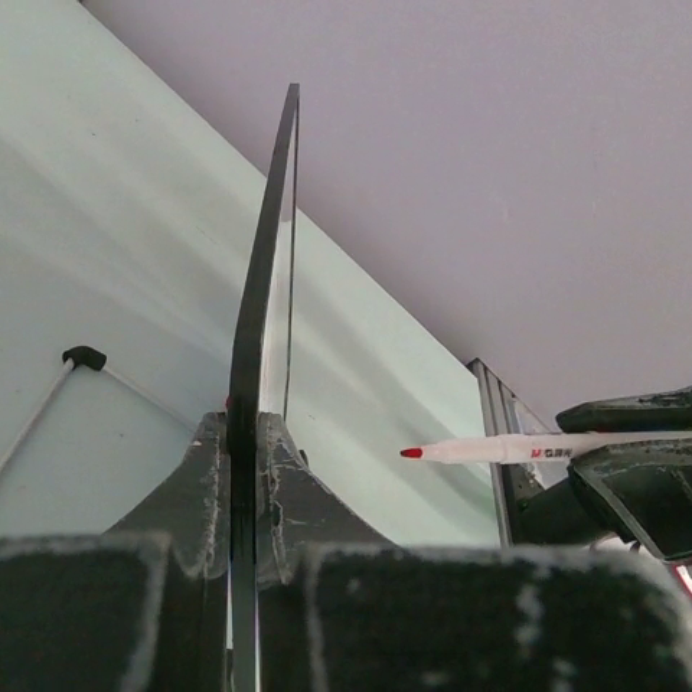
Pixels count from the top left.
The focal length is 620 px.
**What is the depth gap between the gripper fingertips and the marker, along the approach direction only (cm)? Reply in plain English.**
Approximately 2.7 cm.

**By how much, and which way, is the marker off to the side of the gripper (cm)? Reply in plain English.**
8.7 cm right, roughly.

